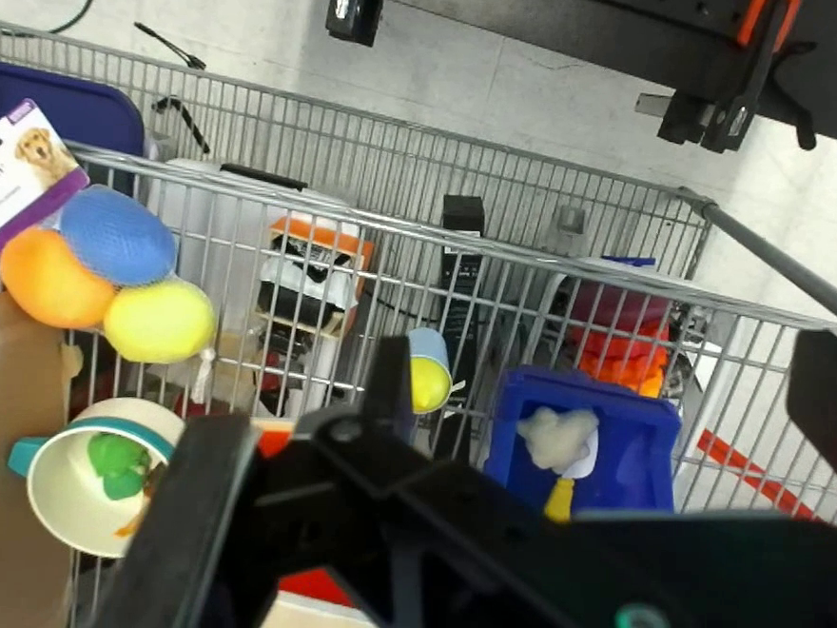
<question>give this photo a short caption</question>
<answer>gripper above cluttered wire baskets</answer>
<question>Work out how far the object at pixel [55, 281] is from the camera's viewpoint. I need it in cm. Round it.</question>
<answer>Roughly 51 cm</answer>
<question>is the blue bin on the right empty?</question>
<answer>no, there are things in it</answer>
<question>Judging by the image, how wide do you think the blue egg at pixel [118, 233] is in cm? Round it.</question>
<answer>Roughly 6 cm</answer>
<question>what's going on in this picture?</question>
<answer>a dark gripper is held over wire baskets full of mixed items, including egg-shaped toys, a white cup with a teal handle and a blue bin.</answer>
